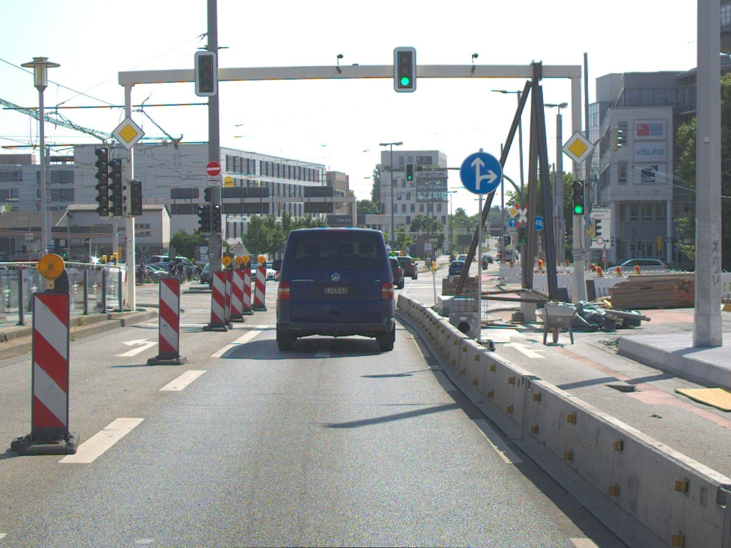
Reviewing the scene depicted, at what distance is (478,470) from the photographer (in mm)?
10980

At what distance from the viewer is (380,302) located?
23.7 metres

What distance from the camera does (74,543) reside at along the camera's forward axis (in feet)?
26.2

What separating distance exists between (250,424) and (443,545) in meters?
5.82

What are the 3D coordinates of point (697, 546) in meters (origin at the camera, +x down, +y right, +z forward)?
(1.22, 1.49, 7.08)

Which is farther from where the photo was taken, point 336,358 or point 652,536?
point 336,358

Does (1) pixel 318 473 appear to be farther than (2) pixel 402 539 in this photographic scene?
Yes

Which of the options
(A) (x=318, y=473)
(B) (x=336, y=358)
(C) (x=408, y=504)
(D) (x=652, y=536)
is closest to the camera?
(D) (x=652, y=536)

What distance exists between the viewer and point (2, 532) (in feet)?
27.6

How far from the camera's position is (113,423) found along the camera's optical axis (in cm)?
1371

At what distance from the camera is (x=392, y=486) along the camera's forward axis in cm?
1019

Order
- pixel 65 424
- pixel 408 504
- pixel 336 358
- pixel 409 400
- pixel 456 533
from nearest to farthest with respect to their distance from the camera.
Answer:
pixel 456 533, pixel 408 504, pixel 65 424, pixel 409 400, pixel 336 358

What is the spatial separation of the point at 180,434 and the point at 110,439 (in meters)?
0.97

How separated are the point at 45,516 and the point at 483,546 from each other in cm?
255

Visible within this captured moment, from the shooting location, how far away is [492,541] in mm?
8258

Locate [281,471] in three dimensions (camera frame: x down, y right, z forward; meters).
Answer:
(1.36, -0.59, 10.87)

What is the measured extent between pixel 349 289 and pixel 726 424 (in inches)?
406

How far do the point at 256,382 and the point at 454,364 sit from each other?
359 centimetres

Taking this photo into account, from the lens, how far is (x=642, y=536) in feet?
27.1

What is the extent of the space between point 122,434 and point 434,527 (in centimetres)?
434

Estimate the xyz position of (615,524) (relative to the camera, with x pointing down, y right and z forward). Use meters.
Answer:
(1.37, 1.37, 8.61)

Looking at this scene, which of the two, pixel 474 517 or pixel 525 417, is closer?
pixel 474 517

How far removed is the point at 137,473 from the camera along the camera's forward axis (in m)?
10.8
